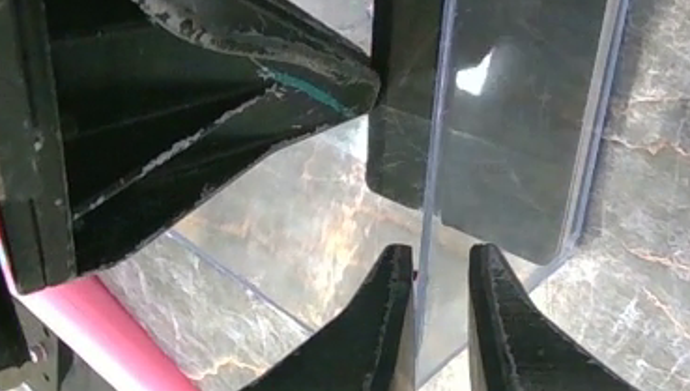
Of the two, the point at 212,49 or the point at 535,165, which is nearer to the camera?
the point at 212,49

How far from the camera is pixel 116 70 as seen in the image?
0.458ft

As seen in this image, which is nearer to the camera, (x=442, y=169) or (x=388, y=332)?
(x=388, y=332)

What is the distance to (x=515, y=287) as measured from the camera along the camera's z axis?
117 mm

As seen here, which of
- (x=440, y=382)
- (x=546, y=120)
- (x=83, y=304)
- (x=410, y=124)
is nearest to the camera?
(x=546, y=120)

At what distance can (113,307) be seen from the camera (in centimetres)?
39.5

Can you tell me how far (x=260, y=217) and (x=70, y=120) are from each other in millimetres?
143

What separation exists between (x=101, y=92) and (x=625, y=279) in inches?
4.72

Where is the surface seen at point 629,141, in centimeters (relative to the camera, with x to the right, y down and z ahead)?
(6.2, -1.2, 16.9)

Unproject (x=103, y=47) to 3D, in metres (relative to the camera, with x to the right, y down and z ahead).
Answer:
(-0.038, -0.024, 0.133)

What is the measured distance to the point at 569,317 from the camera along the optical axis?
19.9 cm

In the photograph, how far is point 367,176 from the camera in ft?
0.743

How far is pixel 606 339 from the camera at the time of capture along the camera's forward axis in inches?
7.61

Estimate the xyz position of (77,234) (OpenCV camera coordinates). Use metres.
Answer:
(-0.049, 0.007, 0.160)

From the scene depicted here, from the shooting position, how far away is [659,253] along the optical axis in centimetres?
17.4

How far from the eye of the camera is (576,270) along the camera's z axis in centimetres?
19.3

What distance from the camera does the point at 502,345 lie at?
0.310 feet

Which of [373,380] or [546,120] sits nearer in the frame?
[373,380]

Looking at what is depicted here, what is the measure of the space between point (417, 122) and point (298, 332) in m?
0.128

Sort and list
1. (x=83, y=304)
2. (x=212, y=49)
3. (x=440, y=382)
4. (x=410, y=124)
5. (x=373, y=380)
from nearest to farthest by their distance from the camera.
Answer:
1. (x=373, y=380)
2. (x=212, y=49)
3. (x=410, y=124)
4. (x=440, y=382)
5. (x=83, y=304)

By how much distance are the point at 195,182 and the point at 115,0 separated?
5.6 centimetres

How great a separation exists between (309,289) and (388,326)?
178 millimetres

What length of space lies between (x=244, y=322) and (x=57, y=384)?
0.199 m
